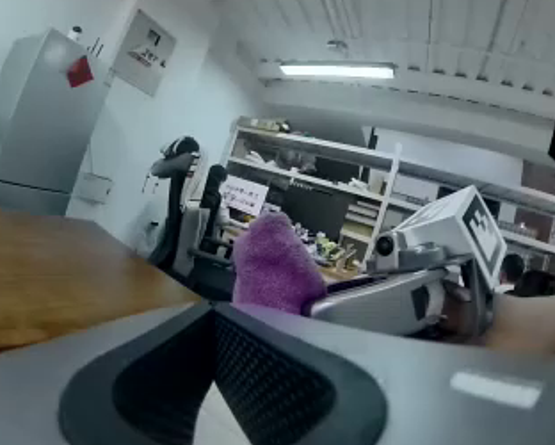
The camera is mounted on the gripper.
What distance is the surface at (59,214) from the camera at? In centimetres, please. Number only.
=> 129.5
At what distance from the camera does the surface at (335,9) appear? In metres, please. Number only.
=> 1.893
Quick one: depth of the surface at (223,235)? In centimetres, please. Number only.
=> 219.7
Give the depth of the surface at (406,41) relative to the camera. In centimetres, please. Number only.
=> 225.0
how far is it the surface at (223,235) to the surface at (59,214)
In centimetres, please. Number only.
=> 125.8
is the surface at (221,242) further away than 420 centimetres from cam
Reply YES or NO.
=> NO
